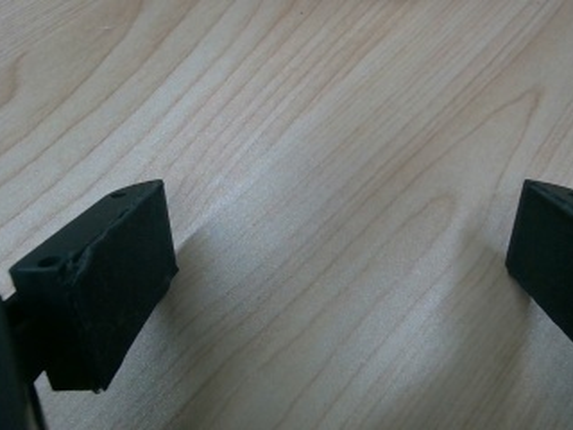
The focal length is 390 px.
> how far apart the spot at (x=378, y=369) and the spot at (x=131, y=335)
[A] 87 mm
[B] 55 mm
[B] 55 mm
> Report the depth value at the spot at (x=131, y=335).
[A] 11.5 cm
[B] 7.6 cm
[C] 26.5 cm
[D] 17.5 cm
[B] 7.6 cm
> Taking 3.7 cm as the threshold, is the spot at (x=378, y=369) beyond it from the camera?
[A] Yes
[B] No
[A] Yes
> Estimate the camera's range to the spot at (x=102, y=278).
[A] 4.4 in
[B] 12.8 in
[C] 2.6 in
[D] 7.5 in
[C] 2.6 in
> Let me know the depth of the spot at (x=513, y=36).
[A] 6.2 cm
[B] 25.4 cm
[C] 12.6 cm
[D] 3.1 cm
[C] 12.6 cm
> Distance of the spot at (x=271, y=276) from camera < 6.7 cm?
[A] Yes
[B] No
[B] No
